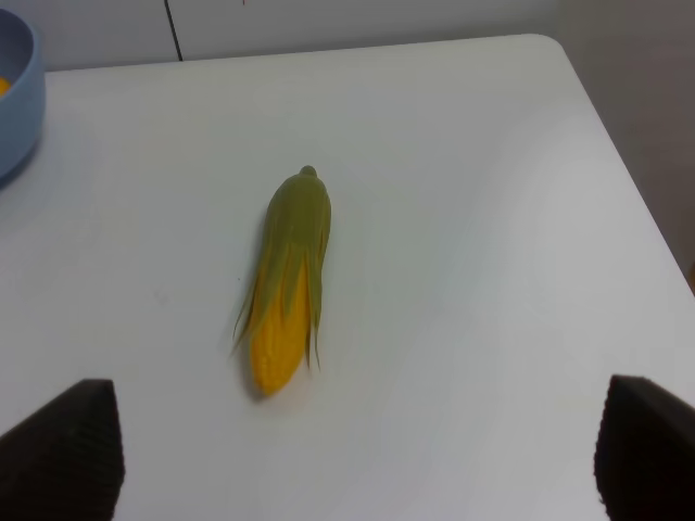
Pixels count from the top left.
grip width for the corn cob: 4.9 centimetres
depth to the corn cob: 44.5 centimetres
